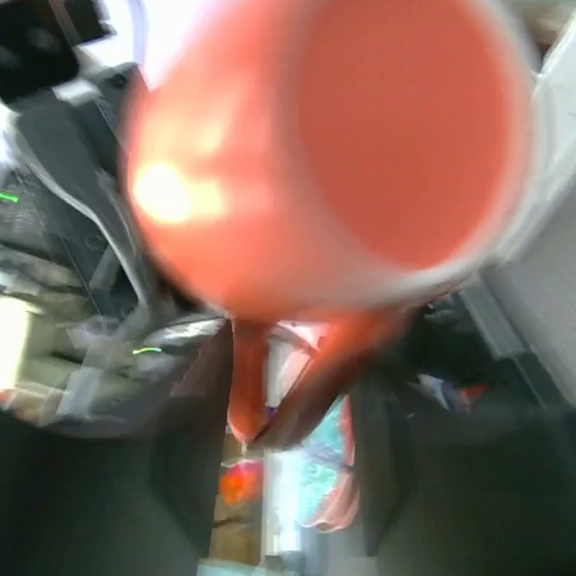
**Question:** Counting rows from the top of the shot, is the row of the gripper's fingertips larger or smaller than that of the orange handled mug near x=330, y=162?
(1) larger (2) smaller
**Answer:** 1

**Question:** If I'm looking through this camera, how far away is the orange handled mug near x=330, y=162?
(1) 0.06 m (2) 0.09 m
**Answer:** 2

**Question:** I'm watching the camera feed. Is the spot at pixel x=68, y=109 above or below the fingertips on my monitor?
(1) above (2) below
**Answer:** 1

